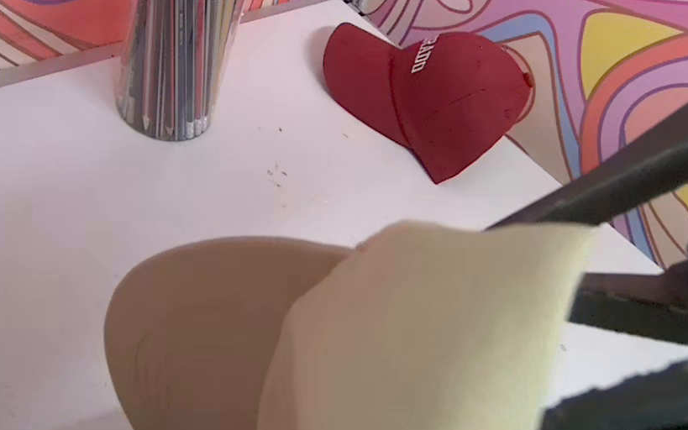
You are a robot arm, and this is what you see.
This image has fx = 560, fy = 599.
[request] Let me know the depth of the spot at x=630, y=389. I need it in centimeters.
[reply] Approximately 10.2 centimeters
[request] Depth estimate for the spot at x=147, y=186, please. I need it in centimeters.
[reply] Approximately 44.0 centimeters
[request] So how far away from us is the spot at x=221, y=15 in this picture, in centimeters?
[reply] Approximately 40.8 centimeters
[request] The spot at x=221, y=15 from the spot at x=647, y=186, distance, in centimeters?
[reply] Approximately 34.3 centimeters
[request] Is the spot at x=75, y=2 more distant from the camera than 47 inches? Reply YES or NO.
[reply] NO
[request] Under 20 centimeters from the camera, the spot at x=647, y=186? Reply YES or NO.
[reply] YES
